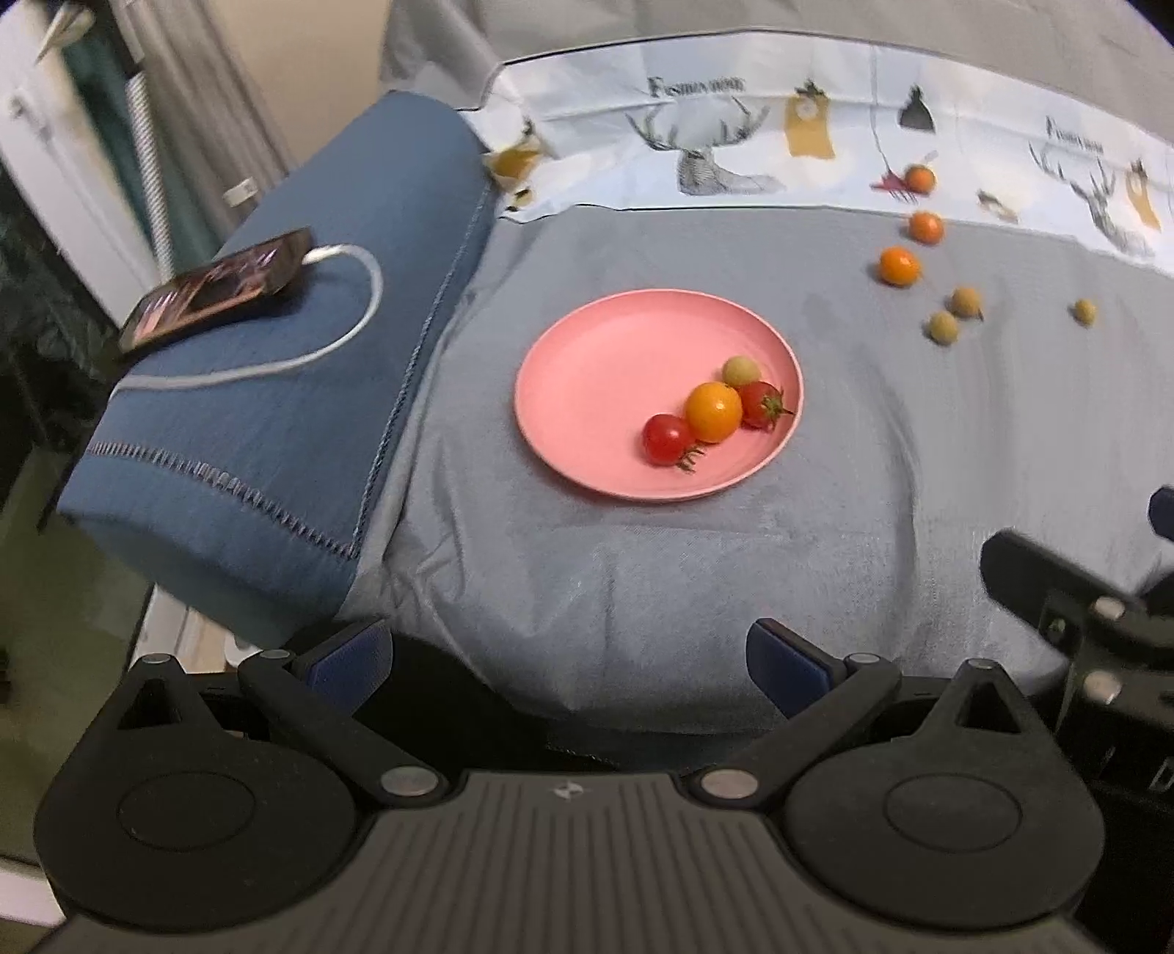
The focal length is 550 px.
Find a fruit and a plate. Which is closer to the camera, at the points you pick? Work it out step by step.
Fruit: pixel (715, 405), depth ≈ 33.2 cm
Plate: pixel (625, 359), depth ≈ 40.2 cm
Comparison: 33.2 < 40.2
Answer: fruit
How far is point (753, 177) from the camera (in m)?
0.542
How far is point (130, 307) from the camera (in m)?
0.752
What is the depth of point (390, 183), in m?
0.408
